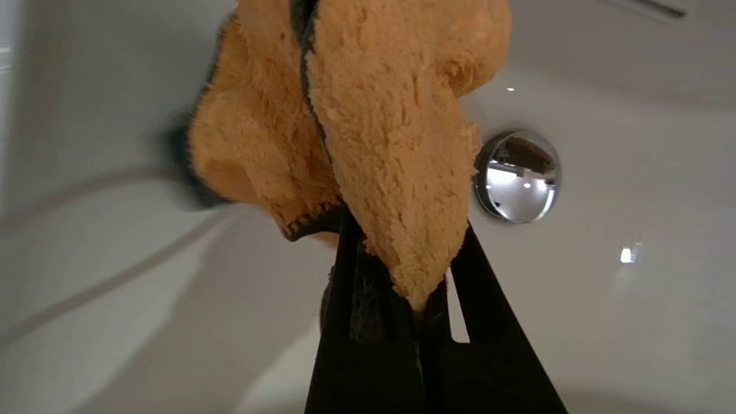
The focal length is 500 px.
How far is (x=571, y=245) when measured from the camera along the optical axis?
0.381 metres

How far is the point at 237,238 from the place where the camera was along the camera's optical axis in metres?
0.273

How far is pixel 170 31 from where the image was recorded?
25.4cm

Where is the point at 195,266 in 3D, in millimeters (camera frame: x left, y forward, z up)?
(92, 263, -32)

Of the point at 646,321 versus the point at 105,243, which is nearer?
the point at 105,243

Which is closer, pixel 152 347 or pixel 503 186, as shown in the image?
pixel 152 347

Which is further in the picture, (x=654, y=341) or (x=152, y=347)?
(x=654, y=341)

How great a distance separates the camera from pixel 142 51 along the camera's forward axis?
24.3 cm

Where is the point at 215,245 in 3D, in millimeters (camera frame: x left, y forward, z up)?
(82, 268, -21)

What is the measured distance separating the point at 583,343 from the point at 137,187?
1.102ft

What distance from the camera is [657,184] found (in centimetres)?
40.3

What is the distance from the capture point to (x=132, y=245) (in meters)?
0.247

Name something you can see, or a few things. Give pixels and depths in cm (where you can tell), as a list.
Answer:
- towel [370, 99]
- basin floor [671, 254]: 40.7 cm

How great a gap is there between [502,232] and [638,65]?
6.72 inches

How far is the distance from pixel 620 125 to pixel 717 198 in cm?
11.1

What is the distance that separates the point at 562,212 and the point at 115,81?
308 mm

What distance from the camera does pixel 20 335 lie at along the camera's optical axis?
0.750 ft

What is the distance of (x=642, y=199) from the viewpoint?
0.399 m
